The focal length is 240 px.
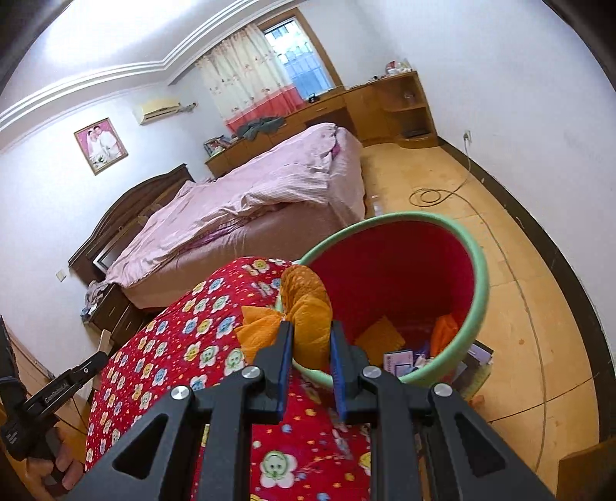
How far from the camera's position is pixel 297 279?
0.433 ft

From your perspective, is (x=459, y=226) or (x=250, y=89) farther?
(x=250, y=89)

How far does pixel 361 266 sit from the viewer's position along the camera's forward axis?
1.205ft

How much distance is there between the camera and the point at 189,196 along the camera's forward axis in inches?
93.44

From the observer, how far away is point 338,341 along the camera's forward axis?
0.10 meters

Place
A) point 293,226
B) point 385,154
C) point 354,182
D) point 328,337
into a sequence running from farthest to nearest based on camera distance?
point 385,154 → point 354,182 → point 293,226 → point 328,337

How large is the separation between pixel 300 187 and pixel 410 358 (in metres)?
0.68

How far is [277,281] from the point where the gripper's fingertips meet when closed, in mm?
390

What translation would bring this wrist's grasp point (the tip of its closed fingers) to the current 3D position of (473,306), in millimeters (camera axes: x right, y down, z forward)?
(142, -3, 38)

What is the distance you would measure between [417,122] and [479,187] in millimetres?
1348

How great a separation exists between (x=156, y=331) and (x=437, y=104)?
2.29m

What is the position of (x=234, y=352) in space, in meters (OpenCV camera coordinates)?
(-0.096, 0.109, 0.282)

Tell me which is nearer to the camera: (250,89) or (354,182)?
(354,182)

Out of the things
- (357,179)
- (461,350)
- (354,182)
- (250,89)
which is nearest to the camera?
(461,350)

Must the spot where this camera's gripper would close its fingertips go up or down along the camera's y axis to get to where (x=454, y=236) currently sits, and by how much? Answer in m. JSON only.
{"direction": "up", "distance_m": 0.073}

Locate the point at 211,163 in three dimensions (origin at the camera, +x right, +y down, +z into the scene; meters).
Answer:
(-1.563, -1.684, 3.330)

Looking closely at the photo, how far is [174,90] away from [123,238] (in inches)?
109.13

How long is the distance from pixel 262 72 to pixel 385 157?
2.21 meters

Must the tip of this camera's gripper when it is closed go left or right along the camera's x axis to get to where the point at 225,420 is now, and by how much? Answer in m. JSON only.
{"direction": "left", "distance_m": 0.024}

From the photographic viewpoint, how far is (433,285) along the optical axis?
1.121ft

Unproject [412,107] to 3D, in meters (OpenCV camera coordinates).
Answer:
(1.020, -1.573, 1.760)

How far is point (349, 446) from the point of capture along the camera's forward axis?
191 mm

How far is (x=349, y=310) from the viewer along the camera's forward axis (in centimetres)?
39.7

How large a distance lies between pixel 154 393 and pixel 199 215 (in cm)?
131.9

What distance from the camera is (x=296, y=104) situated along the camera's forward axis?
277.4 cm

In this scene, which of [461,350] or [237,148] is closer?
[461,350]

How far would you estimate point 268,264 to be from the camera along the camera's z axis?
1.749 ft
